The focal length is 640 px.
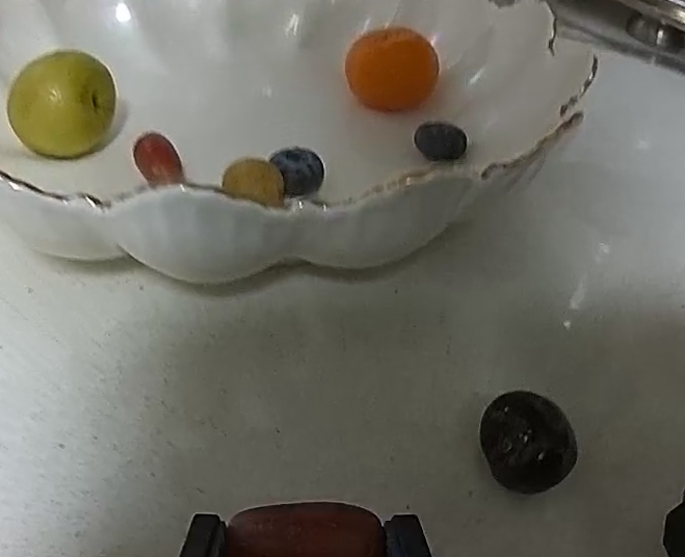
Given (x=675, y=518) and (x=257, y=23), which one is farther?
(x=257, y=23)

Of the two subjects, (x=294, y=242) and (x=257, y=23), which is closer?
(x=294, y=242)

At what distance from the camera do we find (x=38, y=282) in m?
0.222

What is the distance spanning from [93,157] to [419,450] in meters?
0.188

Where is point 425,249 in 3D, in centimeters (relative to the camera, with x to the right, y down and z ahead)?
(3.2, -1.1, 24.7)

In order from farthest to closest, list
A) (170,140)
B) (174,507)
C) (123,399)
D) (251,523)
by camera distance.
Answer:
(170,140) → (123,399) → (174,507) → (251,523)

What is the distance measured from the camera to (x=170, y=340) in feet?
0.672

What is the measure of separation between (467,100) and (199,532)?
247mm

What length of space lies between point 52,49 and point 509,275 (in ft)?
0.824

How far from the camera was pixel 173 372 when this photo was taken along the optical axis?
0.641 ft

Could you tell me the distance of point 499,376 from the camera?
0.204 metres

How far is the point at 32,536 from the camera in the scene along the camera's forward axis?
150mm

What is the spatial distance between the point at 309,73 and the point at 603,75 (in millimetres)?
213

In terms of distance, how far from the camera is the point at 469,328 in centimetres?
21.9

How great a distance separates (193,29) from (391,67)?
126 millimetres

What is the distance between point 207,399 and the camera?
18.9 cm

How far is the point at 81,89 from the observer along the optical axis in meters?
0.244

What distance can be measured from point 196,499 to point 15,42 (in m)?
0.247

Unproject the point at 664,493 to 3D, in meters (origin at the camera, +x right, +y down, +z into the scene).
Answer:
(0.103, 0.064, 0.175)

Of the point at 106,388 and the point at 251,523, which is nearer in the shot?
the point at 251,523

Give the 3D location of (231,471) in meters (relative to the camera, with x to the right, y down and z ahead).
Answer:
(-0.031, 0.054, 0.172)

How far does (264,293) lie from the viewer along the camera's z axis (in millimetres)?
223

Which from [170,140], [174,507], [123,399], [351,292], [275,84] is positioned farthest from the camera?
[275,84]
